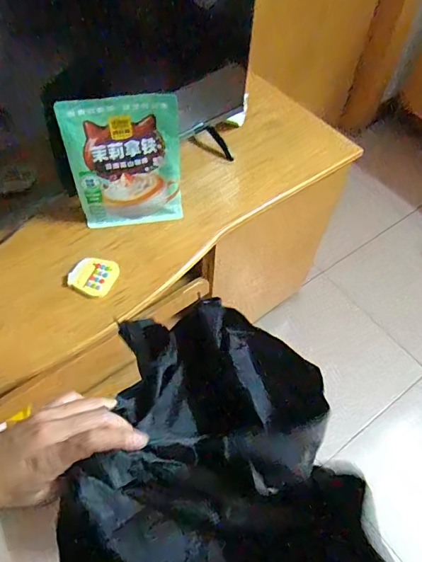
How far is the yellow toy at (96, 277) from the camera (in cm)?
79.4
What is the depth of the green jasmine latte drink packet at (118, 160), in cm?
78.7
